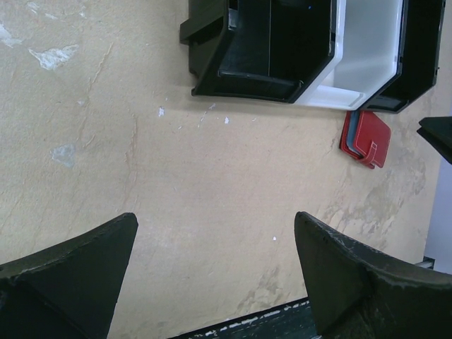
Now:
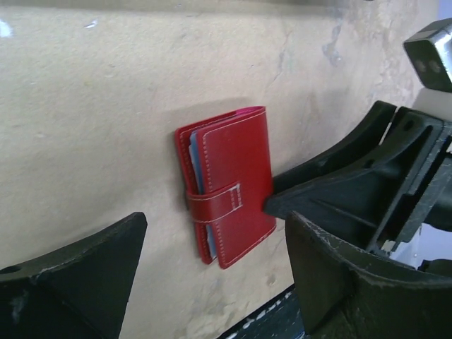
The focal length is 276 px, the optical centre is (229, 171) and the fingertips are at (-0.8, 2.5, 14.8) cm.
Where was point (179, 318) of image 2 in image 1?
[253, 284]
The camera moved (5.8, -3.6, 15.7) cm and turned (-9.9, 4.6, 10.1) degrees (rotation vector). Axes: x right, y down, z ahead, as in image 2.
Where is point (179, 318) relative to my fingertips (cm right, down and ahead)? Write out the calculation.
Match in image 1: (253, 284)
Lens distortion: small
With the camera's turn undone = (253, 284) rotated by (9.9, -4.6, -10.1) degrees = (244, 228)
Shift in y = 228 - 318 = -90 px
Pixels from centre = 228 - 171 = 57 px
Depth = (focal length · move down - pixels from centre · move ahead) / shift = (276 · (-3.6) - 57 · 15.7) / (-90) = (-993.6 - 894.9) / (-90) = -1888.5 / (-90) = 21.0 cm
Right of the camera = (x - centre x) · depth / focal length = (179 - 229) · 21.0 / 276 = -3.8 cm
Down from the camera = (y - centre y) · depth / focal length = (318 - 171) · 21.0 / 276 = 11.2 cm
Offset = (right, down, depth) - fingertips = (-3.8, 11.2, 21.0) - (-0.8, 2.5, 14.8) = (-3.0, 8.7, 6.2) cm
Between the fingers? no
